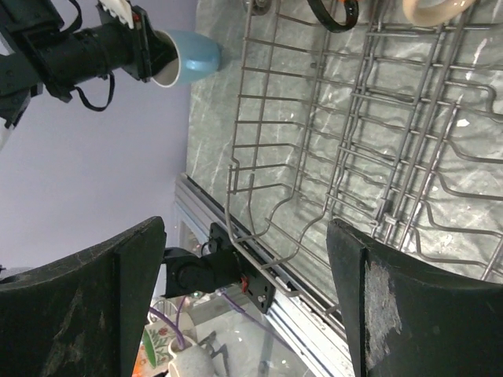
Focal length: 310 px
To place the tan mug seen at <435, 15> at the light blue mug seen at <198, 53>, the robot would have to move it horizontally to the left in the image.
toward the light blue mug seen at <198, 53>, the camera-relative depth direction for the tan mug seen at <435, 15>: farther
